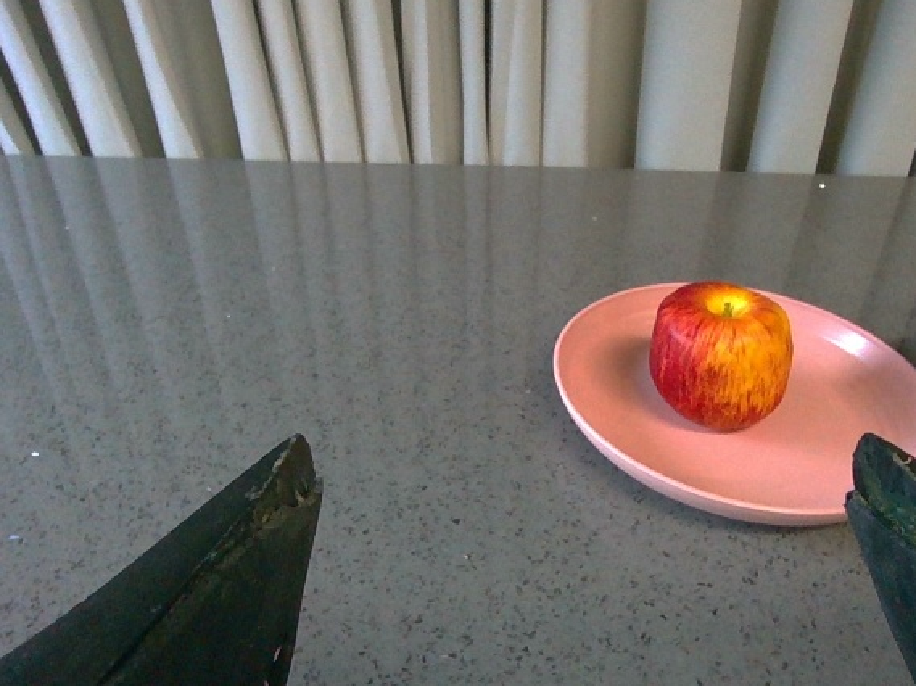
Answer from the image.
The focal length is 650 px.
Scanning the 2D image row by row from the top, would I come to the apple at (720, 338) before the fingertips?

Yes.

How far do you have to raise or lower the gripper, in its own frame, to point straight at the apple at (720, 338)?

It's 9.1 centimetres down in the gripper's frame.

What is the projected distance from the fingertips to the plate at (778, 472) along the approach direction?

Still 14.8 centimetres.

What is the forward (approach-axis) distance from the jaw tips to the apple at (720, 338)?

Roughly 17.3 centimetres.

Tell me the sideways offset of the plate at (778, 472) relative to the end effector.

That's 11.7 centimetres right.

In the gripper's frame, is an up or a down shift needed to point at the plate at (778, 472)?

Shift down.

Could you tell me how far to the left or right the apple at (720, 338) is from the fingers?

Roughly 8.6 centimetres right.

